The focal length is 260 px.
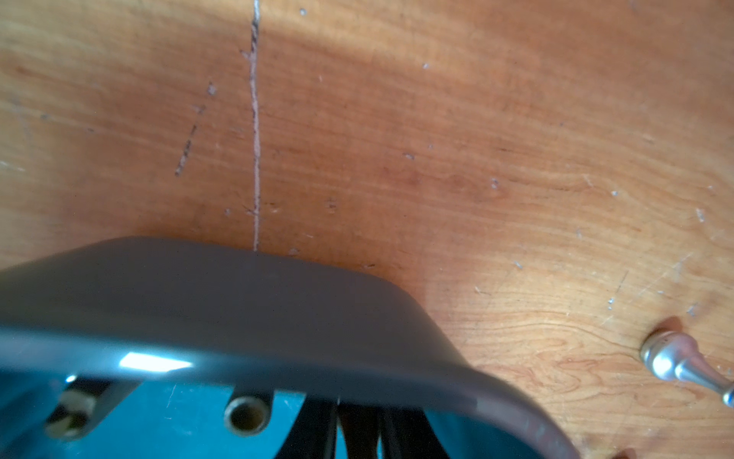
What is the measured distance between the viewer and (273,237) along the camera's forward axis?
98 millimetres

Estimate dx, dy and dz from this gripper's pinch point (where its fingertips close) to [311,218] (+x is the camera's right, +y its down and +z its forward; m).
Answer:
(-0.019, -0.053, 0.004)

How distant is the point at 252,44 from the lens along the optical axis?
85 millimetres

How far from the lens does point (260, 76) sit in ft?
0.285

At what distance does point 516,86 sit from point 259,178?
0.102 metres

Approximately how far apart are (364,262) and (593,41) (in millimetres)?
119

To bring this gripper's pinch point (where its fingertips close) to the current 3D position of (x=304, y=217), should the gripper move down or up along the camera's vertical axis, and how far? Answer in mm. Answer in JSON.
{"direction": "up", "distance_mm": 53}

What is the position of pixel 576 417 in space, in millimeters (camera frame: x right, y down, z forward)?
(122, 102, 144)

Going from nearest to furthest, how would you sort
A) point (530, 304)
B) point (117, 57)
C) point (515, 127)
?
point (117, 57) < point (515, 127) < point (530, 304)

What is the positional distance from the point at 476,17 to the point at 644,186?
0.342 feet

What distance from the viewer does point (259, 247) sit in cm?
9.8

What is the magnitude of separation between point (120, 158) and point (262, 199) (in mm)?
47

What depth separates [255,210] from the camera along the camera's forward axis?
9.5 cm

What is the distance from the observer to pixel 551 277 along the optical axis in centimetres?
12.0

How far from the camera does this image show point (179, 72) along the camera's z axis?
8.4 cm

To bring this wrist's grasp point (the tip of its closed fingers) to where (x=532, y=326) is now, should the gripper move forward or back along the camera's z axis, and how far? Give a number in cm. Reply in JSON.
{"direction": "forward", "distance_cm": 3.0}

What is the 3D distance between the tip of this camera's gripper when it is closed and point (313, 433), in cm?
3.6

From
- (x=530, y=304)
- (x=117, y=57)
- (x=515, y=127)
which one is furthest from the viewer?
(x=530, y=304)

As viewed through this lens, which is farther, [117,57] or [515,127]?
[515,127]

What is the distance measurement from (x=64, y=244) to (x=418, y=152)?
0.429 feet

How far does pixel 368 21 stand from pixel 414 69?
0.071ft

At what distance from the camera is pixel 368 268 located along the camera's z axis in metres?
0.107

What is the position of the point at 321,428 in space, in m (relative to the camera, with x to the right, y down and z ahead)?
(-0.009, 0.047, 0.064)

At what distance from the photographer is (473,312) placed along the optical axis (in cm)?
11.9

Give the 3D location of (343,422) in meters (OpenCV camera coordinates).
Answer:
(-0.004, 0.050, 0.070)
